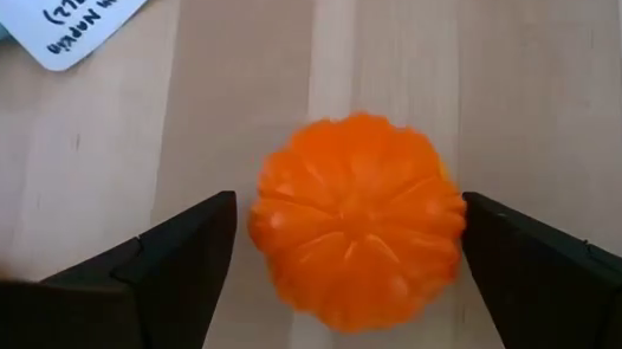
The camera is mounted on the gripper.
Input: Imagine someone sliding the pumpkin over to the white tag. Right or left, in the image?
1. left
2. right
Output: 1. left
Input: Vertically in the frame, which direction is the pumpkin from the white tag: down or up?
1. up
2. down
Output: 2. down
Input: To reach the white tag, which is stationary, would the pumpkin move closer to the camera or farther from the camera?
1. closer
2. farther
Output: 2. farther
